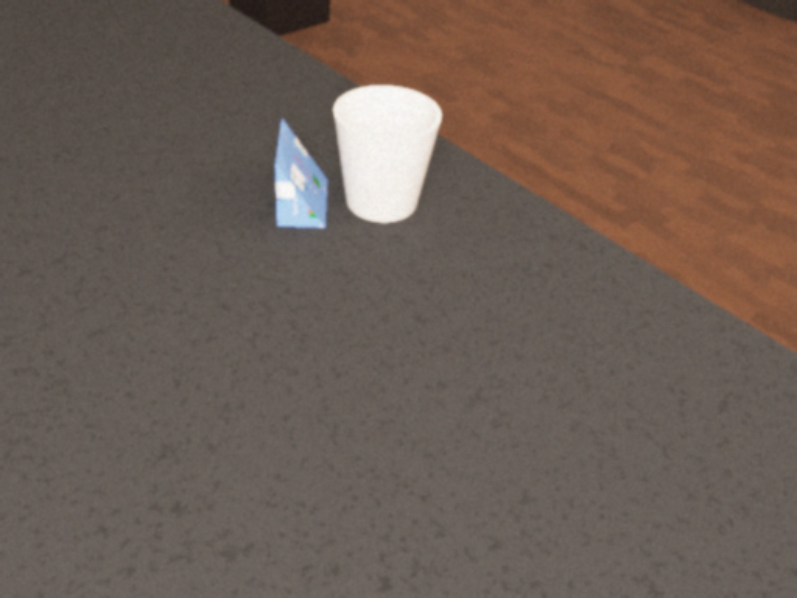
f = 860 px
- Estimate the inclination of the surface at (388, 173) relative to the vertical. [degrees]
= 9
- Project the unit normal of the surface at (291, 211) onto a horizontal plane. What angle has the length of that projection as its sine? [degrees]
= 90
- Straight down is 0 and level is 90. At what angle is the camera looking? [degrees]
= 49
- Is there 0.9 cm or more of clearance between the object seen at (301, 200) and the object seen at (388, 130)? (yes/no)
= yes
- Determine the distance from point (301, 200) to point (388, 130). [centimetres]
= 10.5
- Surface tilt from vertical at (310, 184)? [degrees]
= 33
